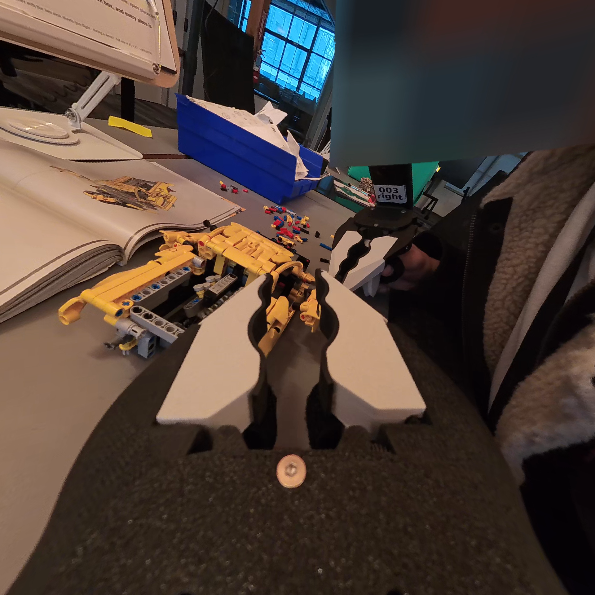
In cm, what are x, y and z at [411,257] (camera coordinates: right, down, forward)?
(13.9, -4.8, 30.5)

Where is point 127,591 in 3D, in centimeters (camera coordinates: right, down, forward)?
(-2.5, 4.3, 3.7)

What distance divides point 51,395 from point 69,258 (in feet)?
0.318

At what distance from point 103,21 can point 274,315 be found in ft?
1.395

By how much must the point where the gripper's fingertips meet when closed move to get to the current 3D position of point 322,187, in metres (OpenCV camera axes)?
(0.085, -0.360, 0.699)

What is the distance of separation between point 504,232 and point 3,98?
275.8 centimetres

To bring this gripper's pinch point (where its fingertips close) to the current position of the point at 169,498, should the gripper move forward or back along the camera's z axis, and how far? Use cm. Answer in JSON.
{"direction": "back", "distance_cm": 10.7}

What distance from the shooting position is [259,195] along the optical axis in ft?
1.784

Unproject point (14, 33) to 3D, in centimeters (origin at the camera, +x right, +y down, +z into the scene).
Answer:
(-26.9, -25.2, 23.8)

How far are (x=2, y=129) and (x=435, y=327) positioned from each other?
0.635 meters

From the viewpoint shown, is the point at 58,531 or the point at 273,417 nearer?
the point at 58,531

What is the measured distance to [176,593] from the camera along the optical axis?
0.036m

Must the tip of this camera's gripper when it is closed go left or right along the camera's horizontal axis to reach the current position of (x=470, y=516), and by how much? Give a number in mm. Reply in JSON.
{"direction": "right", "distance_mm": 30}

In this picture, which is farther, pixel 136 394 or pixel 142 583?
pixel 136 394

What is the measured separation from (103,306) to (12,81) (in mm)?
3231

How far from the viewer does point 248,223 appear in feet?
1.361

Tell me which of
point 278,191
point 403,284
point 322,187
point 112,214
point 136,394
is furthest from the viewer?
point 322,187

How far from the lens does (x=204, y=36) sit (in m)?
1.032

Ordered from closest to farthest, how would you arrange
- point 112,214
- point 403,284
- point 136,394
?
point 136,394
point 112,214
point 403,284

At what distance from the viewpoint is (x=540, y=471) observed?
154mm

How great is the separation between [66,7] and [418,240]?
1.621 feet

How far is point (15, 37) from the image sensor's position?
24.2 cm

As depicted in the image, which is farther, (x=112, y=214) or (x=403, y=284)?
(x=403, y=284)

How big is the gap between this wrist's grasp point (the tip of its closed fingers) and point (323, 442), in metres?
0.124

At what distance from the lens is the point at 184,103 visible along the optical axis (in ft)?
1.620

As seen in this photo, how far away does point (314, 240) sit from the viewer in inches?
18.40

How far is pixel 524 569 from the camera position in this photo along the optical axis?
1.62 inches
